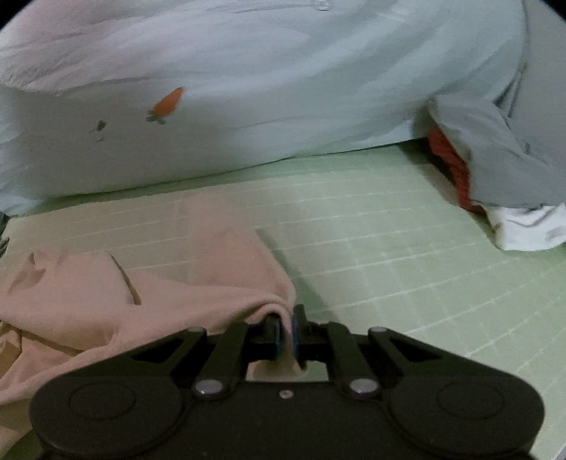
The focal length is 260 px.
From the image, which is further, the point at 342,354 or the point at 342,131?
the point at 342,131

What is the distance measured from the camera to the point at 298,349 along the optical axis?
0.091 meters

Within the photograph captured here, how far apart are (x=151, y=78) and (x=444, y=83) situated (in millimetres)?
499

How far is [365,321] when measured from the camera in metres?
0.240

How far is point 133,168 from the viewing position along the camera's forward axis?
0.391m

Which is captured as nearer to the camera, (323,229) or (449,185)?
(323,229)

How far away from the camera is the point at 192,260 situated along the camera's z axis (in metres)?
0.292

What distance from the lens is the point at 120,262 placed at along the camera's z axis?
29.3 cm

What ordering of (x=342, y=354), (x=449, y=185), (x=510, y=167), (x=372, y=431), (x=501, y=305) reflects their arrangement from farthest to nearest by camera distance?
(x=449, y=185)
(x=510, y=167)
(x=501, y=305)
(x=342, y=354)
(x=372, y=431)

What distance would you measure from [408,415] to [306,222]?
315 mm

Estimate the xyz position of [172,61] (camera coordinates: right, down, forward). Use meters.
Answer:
(-0.155, -0.246, 0.261)

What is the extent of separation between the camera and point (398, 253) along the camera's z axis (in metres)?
0.304

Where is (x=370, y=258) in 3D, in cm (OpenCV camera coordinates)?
(9.5, 1.4, 30.0)

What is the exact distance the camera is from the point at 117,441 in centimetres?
3.1

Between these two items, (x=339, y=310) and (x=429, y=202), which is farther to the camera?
(x=429, y=202)

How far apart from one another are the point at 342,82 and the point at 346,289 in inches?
12.25

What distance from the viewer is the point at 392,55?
317 millimetres

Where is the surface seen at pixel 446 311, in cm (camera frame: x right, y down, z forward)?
(16.8, 7.0, 24.0)

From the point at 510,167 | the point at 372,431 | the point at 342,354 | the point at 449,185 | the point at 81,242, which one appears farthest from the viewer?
the point at 449,185

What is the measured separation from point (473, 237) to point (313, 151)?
32.2 centimetres

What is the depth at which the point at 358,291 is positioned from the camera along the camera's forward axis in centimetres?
26.7

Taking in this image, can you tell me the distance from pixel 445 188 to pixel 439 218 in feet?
0.352

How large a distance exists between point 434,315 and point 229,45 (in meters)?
0.410
